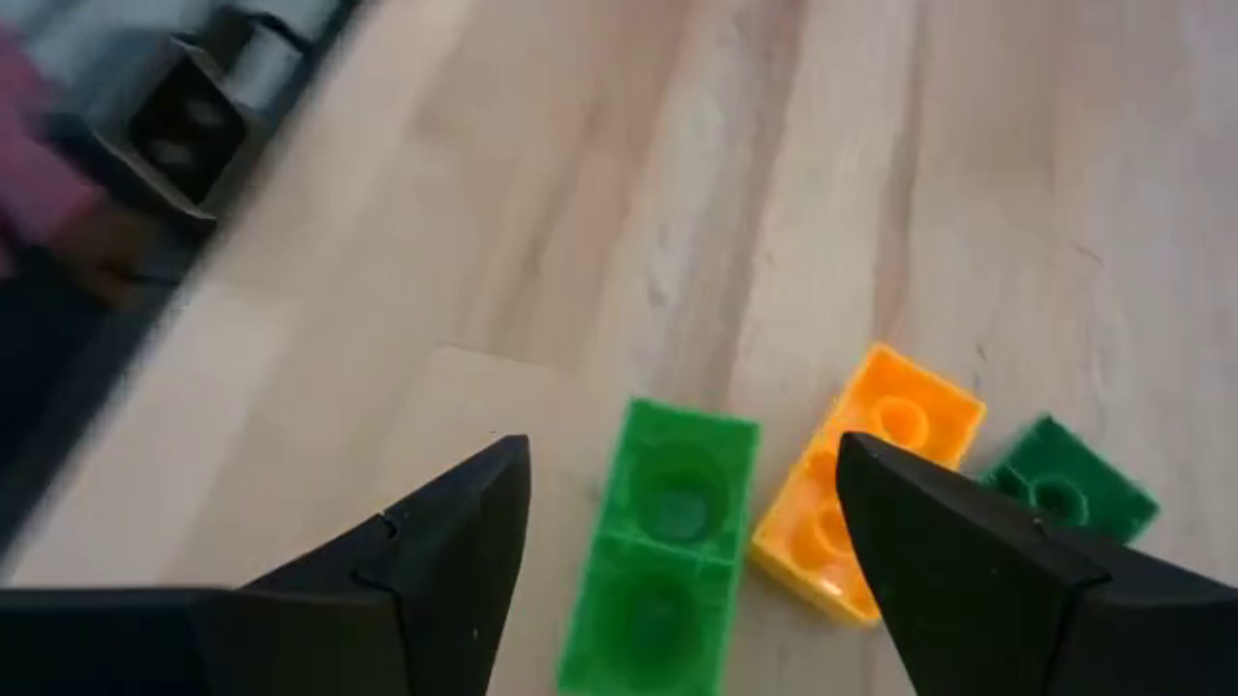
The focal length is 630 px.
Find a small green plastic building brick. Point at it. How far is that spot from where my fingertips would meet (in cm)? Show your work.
Where the fingertips would meet: pixel (680, 460), depth ~ 10.9 cm
Small green plastic building brick: pixel (650, 619), depth ~ 13.0 cm
Ahead = object depth - fingertip depth = 13.0 - 10.9 = 2.1 cm
Right of the fingertips ~ -0.4 cm
Down from the fingertips ~ 3.7 cm
Distance = sqrt(ahead**2 + right**2 + down**2) = sqrt(2.1**2 + (-0.4)**2 + 3.7**2) = 4.3 cm
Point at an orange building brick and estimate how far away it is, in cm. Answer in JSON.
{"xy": [900, 405], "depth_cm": 15.6}
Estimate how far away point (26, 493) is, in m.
0.184
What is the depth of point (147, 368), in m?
0.199
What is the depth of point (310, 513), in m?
0.177
